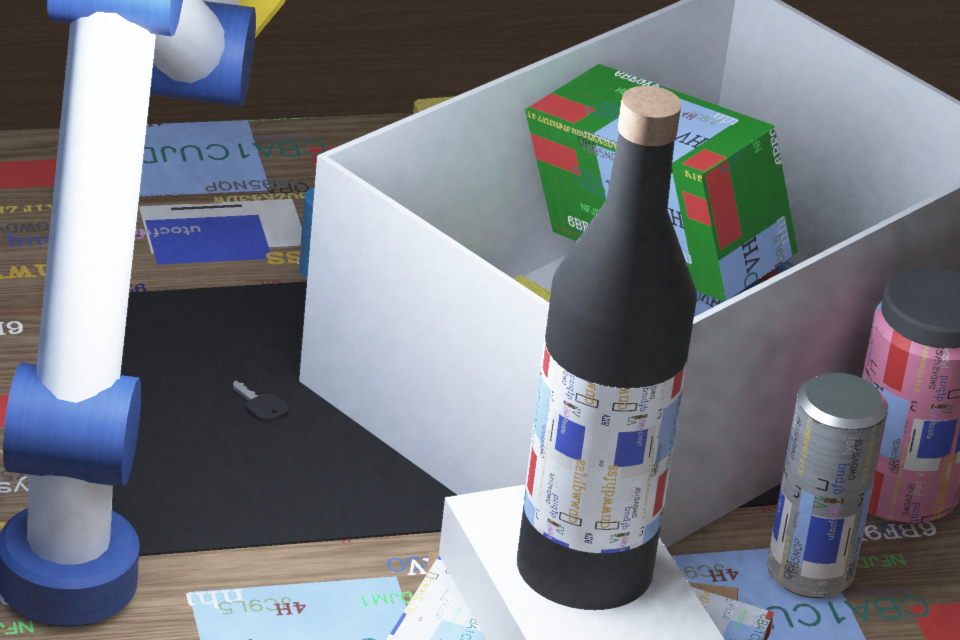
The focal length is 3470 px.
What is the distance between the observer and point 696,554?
209.6 cm

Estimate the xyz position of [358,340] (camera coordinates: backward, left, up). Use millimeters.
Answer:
(-2137, 75, -13)

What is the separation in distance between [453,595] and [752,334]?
0.25 meters

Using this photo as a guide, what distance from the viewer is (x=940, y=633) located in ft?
6.75

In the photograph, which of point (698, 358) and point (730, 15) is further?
point (730, 15)

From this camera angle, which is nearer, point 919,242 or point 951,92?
point 919,242

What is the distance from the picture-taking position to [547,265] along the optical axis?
7.633 feet

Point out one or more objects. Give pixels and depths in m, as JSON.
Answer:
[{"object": "key", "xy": [263, 404], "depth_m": 2.169}, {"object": "jar", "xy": [917, 395], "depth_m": 2.074}]

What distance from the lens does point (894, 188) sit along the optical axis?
2289 millimetres

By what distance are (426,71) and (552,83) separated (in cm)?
204.4

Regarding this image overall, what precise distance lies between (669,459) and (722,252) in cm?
31.0

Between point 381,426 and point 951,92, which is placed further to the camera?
point 951,92

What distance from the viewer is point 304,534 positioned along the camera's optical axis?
2073mm

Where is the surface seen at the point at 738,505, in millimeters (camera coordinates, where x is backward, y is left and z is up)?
(-2134, -159, -114)

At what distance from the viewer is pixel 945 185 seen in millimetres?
2255

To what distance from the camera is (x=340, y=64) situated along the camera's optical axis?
426.2cm

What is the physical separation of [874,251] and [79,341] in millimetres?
500

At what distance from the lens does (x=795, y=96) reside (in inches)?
91.59
